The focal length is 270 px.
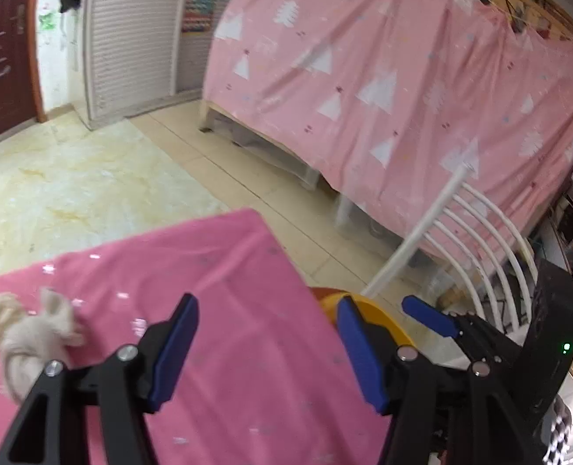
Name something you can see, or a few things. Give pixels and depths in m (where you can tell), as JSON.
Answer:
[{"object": "crumpled beige cloth wad", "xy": [31, 337]}, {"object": "pink-covered table", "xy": [246, 398], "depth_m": 0.186}, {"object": "pink sheet", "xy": [417, 87], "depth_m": 0.978}]

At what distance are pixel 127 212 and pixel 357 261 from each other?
1207 millimetres

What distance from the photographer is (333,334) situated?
247 mm

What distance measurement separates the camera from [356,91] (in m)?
1.15

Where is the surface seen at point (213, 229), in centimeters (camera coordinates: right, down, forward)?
(-8.0, -0.4, 28.8)

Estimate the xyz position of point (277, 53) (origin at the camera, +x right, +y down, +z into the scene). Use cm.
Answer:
(-3.1, -96.9, 122.8)

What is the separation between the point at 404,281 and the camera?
4.522 ft

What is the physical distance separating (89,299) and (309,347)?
0.682 ft

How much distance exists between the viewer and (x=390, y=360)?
0.08 meters

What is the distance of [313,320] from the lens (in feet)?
0.82

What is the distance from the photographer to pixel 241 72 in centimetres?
138.1

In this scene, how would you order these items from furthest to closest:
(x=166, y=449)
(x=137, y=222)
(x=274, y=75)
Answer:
(x=274, y=75), (x=137, y=222), (x=166, y=449)

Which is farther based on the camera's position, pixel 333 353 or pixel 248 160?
pixel 248 160

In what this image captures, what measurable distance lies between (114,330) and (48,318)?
0.06 meters

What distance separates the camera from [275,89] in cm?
133.3

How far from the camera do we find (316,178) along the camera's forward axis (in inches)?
55.90

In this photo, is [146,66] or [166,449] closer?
[166,449]

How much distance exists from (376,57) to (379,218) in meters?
0.80
